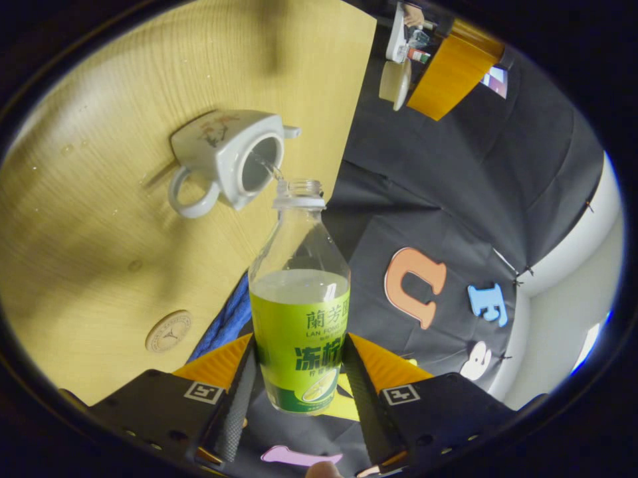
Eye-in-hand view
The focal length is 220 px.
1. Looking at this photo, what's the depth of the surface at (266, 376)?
4.4 in
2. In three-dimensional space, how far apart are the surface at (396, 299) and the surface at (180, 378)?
31.5 in
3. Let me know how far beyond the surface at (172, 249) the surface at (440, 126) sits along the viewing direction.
20.9 in
